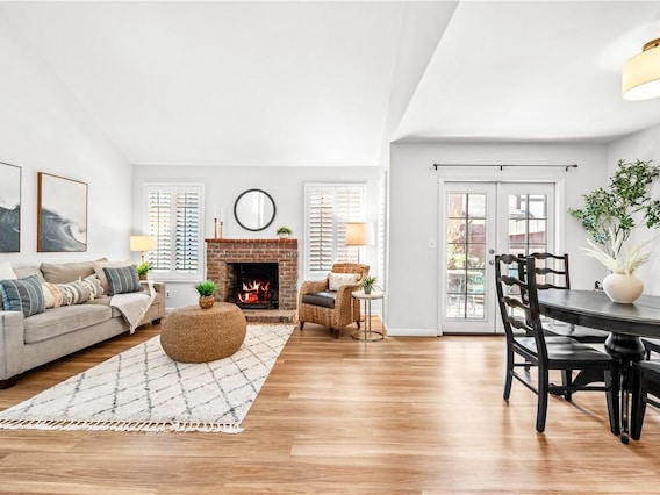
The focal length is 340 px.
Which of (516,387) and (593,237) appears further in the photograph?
(593,237)

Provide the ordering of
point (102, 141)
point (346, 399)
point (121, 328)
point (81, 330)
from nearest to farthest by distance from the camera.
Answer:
point (346, 399) < point (81, 330) < point (121, 328) < point (102, 141)

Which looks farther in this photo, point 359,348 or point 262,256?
point 262,256

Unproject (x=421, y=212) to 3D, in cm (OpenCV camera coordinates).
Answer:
(113, -44, 414)

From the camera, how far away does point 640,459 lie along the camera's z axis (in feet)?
5.84

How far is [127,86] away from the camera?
425cm

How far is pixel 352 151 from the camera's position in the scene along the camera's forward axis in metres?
5.12

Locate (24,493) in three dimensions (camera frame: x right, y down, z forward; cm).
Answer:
(-141, 113, 157)

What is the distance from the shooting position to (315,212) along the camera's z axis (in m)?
5.43

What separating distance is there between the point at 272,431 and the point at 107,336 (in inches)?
103

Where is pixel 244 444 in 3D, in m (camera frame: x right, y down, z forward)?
(-0.48, 1.12, 1.91)

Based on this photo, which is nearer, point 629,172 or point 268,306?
point 629,172

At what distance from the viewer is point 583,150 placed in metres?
4.06

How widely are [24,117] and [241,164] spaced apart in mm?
2569

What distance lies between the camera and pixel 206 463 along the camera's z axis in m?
1.76

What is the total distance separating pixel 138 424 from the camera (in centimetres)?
212

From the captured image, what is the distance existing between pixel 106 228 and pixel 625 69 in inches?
235

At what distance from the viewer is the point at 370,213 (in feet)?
17.6

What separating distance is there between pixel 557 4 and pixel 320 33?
7.79 feet

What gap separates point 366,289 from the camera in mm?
4029

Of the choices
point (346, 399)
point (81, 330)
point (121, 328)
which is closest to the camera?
point (346, 399)

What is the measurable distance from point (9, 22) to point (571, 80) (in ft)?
17.9

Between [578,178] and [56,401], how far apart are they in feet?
18.4
